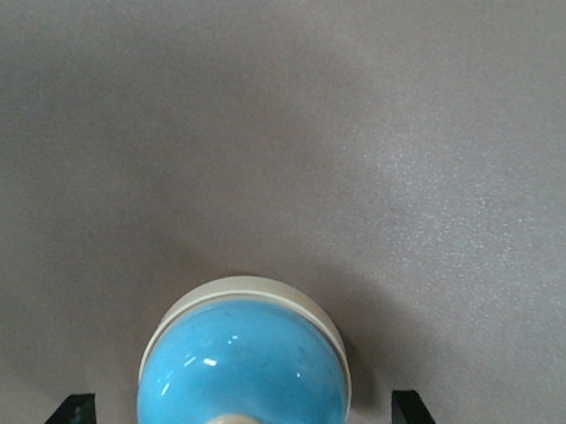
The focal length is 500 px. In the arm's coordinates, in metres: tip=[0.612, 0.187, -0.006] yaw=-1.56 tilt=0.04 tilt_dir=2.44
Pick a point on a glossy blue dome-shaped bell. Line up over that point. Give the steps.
Glossy blue dome-shaped bell: at (243, 411)
Spot straight below the gripper: (243, 401)
Error right in the picture ≈ 0.004 m
Error up in the picture ≈ 0.019 m
Picture right, in the arm's axes = (cos(yaw), sin(yaw)) = (cos(-1.56), sin(-1.56)) = (0.011, -1.000)
Picture up, in the arm's axes = (-sin(yaw), cos(yaw)) = (1.000, 0.011)
Move = error right · picture right + error up · picture up = 0.004 · (0.011, -1.000) + 0.019 · (1.000, 0.011) = (0.019, -0.004) m
Goal = tip + move = (0.612, 0.187) + (0.019, -0.004) = (0.631, 0.183) m
Distance to move = √(0.019² + (-0.004)²) = 0.019 m
Lined up before moving (within 0.02 m)? 0.019 < 0.02, so yes
